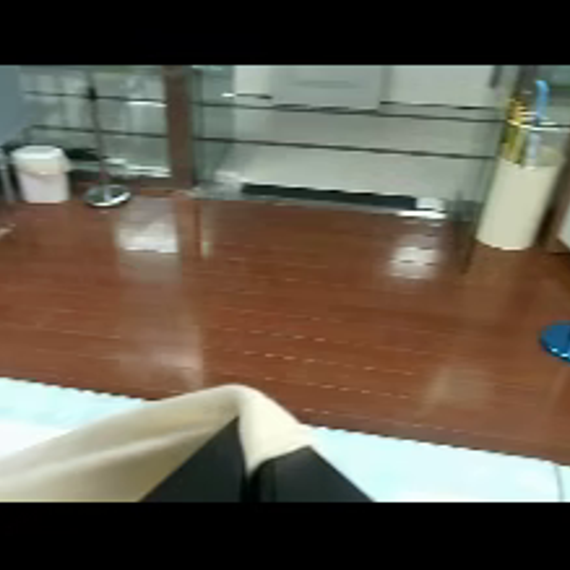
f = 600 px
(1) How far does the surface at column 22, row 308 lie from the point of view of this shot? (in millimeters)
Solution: It's 1146 mm away.
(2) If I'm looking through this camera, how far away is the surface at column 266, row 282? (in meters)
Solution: The depth is 1.248 m.
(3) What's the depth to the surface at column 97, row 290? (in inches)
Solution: It's about 47.5 in away.
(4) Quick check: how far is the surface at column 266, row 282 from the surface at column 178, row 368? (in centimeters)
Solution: Best guess: 30.8 cm.
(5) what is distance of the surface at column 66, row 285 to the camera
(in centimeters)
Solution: The depth is 121.8 cm.
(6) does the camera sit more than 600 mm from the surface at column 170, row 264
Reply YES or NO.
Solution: YES
